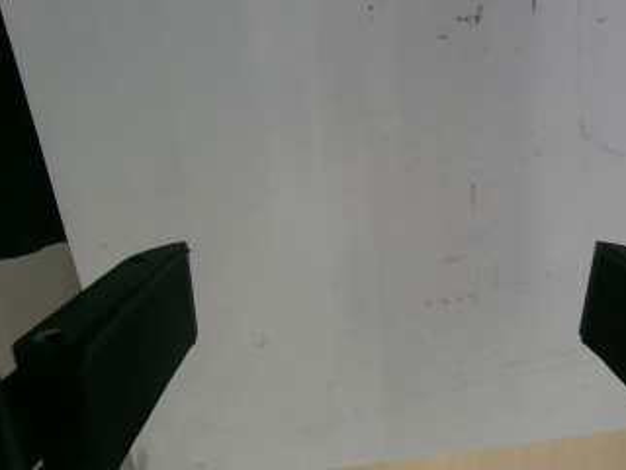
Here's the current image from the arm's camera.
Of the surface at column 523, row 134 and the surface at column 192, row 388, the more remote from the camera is the surface at column 192, row 388.
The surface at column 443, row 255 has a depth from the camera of 25 centimeters.
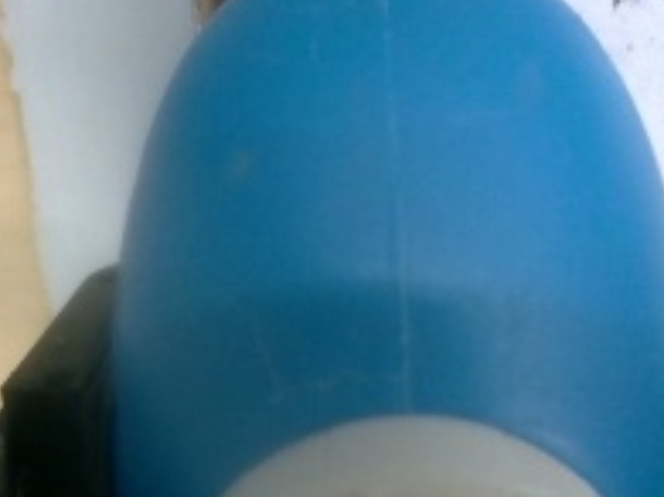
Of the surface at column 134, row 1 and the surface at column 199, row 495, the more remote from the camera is the surface at column 134, row 1.
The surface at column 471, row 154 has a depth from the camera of 7 centimeters.
